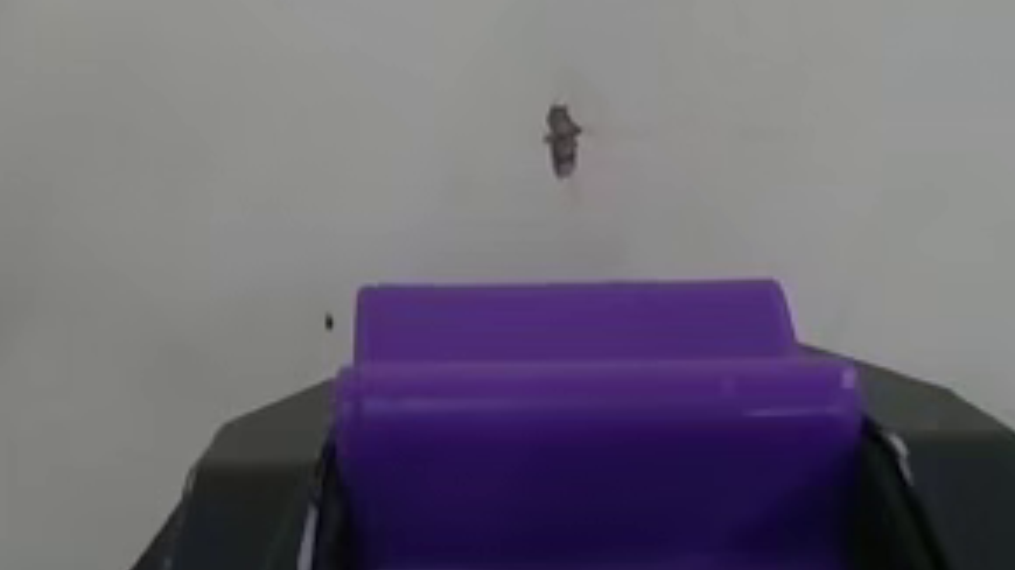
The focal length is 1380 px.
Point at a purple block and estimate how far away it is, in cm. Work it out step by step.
Position in the image: (593, 473)
Edges: (360, 534), (843, 526)
Apparent size = √((843 − 360)² + (534 − 526)²) = 483 px
Real size ≈ 2.8 cm
Depth = focal length × real size / apparent size = 1380 × 2.8 / 483 = 8.0 cm
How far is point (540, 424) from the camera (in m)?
0.076
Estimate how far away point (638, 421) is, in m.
0.077
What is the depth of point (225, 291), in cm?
11.2
